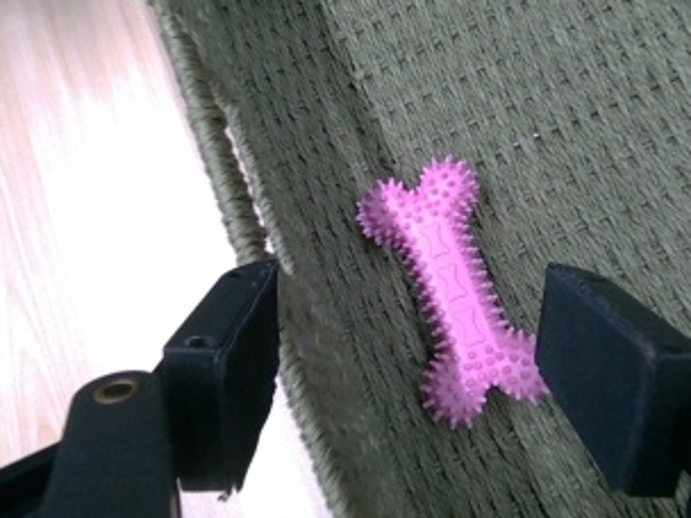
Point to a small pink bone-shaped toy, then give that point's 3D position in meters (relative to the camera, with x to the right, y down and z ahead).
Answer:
[453, 291], at (0.047, 0.014, 0.214)

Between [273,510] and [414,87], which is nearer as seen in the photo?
[273,510]

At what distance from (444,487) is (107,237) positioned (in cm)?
22.8

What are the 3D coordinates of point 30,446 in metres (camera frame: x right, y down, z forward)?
(-0.173, 0.103, 0.275)

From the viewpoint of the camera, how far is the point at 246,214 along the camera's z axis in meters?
0.145

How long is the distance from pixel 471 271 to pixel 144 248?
0.602 feet

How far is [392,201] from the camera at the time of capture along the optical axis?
228 mm

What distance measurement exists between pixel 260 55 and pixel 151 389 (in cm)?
25.8

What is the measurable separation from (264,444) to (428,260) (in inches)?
4.93

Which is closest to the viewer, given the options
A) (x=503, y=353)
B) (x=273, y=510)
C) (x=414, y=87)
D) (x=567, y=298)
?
(x=567, y=298)

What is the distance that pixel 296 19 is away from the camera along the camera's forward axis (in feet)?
0.943

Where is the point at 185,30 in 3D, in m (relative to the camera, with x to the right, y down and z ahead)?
(-0.054, -0.077, 0.167)

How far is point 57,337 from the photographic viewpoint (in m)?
0.285

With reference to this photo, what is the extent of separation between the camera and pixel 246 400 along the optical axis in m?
0.080

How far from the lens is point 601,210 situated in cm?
23.6

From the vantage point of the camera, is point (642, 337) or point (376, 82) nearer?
point (642, 337)

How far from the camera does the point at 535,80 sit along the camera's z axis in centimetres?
25.4

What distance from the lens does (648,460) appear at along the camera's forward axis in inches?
2.73
